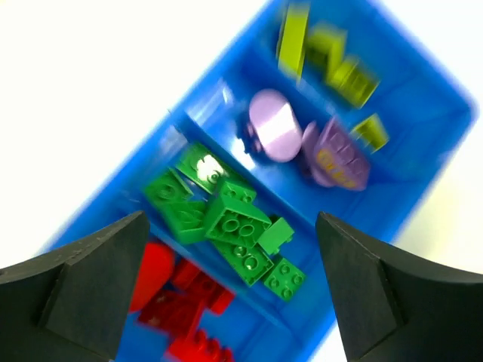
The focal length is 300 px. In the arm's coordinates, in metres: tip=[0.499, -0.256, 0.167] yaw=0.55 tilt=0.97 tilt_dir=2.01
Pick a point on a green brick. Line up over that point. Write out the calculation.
Green brick: pixel (234, 222)
Going straight down, the gripper lands at: (217, 215)
Gap right in the picture ≈ 0.015 m
Gap up in the picture ≈ -0.006 m
Picture right, in the arm's axes = (cos(yaw), sin(yaw)) = (cos(0.55), sin(0.55)) = (0.853, 0.523)
Picture up, in the arm's axes = (-sin(yaw), cos(yaw)) = (-0.523, 0.853)
Move = gap right × picture right + gap up × picture up = 0.015 × (0.853, 0.523) + (-0.006) × (-0.523, 0.853) = (0.016, 0.003) m
Target = tip + move = (0.499, -0.256) + (0.016, 0.003) = (0.515, -0.253) m
Length of the move = √(0.016² + 0.003²) = 0.016 m
Lined up before the move (within 0.02 m)? 0.016 < 0.02, so yes
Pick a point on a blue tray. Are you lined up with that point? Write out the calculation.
Blue tray: pixel (425, 115)
Going straight down, the gripper lands at: (217, 215)
Gap right in the picture ≈ 0.209 m
Gap up in the picture ≈ 0.098 m
Picture right, in the arm's axes = (cos(yaw), sin(yaw)) = (cos(0.55), sin(0.55)) = (0.853, 0.523)
Picture up, in the arm's axes = (-sin(yaw), cos(yaw)) = (-0.523, 0.853)
Move = gap right × picture right + gap up × picture up = 0.209 × (0.853, 0.523) + 0.098 × (-0.523, 0.853) = (0.127, 0.193) m
Target = tip + move = (0.499, -0.256) + (0.127, 0.193) = (0.626, -0.063) m
Length of the move = √(0.127² + 0.193²) = 0.231 m
Lined up (within 0.02 m)? 0.231 ≥ 0.02, so no
